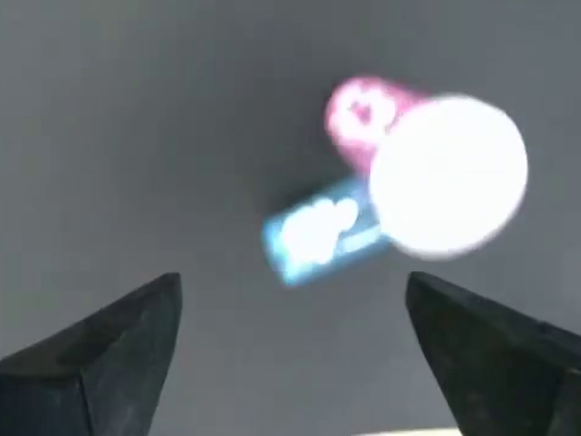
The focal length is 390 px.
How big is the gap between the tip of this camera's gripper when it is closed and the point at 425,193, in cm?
4.6

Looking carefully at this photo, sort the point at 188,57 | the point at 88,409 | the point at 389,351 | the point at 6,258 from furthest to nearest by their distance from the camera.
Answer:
the point at 389,351 > the point at 6,258 > the point at 188,57 > the point at 88,409

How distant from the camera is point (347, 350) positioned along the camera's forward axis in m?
0.18

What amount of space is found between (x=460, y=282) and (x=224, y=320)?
0.322ft

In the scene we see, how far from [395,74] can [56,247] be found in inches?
5.24

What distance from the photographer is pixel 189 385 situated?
175mm

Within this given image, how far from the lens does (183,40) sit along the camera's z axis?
0.12 meters

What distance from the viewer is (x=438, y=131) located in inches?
2.99

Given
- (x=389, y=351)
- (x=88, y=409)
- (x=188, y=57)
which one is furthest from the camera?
(x=389, y=351)

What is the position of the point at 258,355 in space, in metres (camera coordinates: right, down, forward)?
(-0.014, 0.061, 0.171)

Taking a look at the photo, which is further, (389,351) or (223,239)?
(389,351)

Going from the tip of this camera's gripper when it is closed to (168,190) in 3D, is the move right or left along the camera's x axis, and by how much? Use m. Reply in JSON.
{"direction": "left", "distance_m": 0.043}

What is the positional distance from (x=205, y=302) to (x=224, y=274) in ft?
0.05

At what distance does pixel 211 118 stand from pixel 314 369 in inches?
4.74

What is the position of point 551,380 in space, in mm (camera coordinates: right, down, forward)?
(40, 25, 64)

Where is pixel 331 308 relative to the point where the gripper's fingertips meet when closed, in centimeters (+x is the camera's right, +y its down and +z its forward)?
(1.6, 1.8, 5.5)

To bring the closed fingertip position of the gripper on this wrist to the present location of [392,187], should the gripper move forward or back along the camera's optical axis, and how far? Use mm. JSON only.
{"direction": "back", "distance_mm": 31}

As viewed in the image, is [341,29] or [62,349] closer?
[62,349]

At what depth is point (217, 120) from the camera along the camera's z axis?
126 mm

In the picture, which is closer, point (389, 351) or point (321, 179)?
point (321, 179)

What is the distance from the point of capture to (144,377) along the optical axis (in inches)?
3.05

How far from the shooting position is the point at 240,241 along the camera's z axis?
146 mm

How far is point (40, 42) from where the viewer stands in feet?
0.36

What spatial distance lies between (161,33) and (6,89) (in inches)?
2.04

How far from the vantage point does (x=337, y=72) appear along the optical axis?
12.4 centimetres

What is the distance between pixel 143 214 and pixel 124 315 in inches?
2.74

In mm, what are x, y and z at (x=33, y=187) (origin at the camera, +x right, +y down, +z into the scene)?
(-89, -11, 127)
